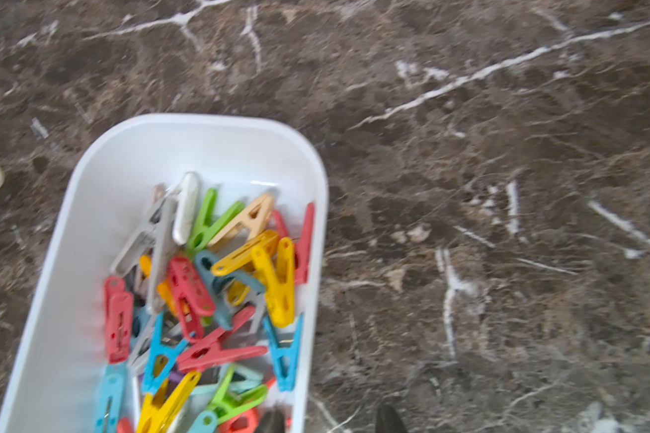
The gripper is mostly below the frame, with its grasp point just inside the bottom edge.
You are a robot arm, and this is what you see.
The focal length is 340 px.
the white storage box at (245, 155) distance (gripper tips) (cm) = 18.5
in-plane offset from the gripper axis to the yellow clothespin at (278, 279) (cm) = left: 3.6, then down: 4.1
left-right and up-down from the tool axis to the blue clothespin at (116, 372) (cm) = left: 15.0, then down: 9.7
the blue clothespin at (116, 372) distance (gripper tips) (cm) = 20.8
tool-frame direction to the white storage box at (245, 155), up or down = up
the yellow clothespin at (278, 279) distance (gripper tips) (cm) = 14.5
